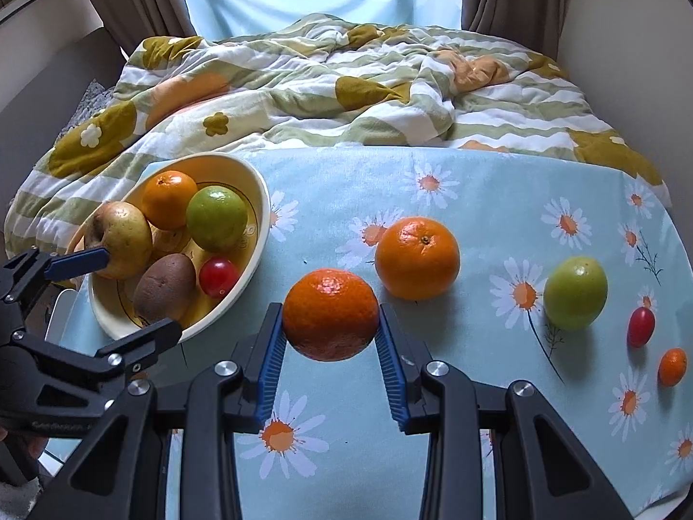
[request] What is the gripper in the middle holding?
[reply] An orange citrus fruit
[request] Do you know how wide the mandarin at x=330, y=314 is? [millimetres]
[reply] 36 millimetres.
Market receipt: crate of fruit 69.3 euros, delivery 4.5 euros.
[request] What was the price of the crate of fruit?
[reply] 69.3 euros
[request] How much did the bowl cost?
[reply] I can't tell the bowl's price from the photo.
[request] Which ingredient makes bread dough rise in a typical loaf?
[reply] Yeast
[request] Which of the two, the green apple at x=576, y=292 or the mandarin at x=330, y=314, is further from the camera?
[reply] The green apple.
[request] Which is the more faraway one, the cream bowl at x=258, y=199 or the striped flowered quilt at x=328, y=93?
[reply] The striped flowered quilt.
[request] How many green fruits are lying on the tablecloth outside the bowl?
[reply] One
